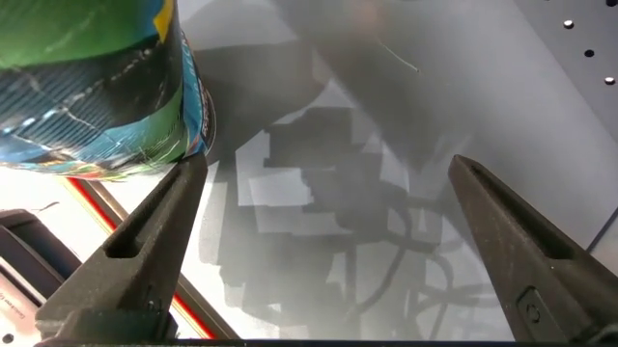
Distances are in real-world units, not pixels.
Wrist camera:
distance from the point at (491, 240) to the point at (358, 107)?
About 5.1 in.
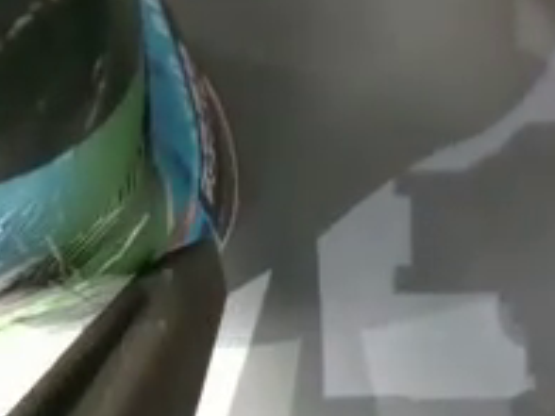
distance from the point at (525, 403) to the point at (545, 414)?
About 0.2 in.
